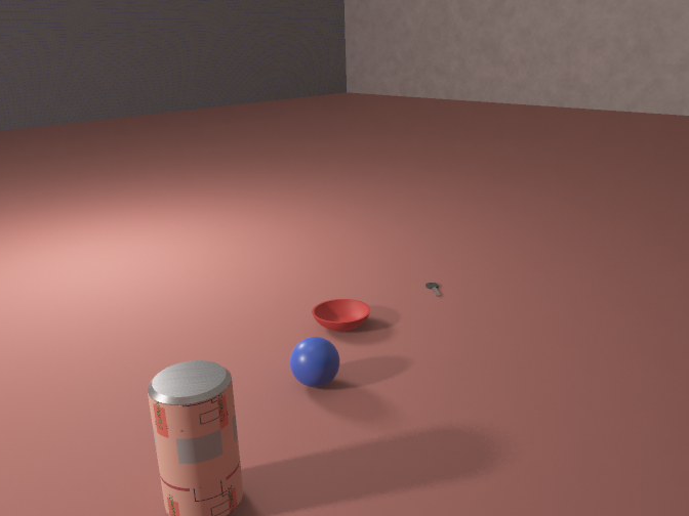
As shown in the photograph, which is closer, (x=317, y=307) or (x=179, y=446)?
(x=179, y=446)

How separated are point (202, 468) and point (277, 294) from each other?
50.0cm

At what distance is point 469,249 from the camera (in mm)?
1175

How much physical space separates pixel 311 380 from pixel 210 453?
211mm

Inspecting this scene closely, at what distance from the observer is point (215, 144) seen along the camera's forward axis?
2.376 m

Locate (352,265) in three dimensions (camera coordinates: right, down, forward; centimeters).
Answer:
(1.3, 1.4, 111.2)

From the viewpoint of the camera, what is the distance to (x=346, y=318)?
0.897 metres

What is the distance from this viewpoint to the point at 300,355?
71.0 centimetres

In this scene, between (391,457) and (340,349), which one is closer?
(391,457)

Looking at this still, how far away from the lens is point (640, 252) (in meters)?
1.131

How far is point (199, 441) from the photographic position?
50.4cm

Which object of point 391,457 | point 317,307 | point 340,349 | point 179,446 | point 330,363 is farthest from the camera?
point 317,307

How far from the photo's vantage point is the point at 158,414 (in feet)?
1.644

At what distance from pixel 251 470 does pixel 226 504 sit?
0.216 feet

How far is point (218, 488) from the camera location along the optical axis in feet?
1.722

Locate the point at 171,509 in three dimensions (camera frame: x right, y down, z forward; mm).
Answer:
(-142, 207, 532)

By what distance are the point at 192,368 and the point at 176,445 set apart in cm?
6.4
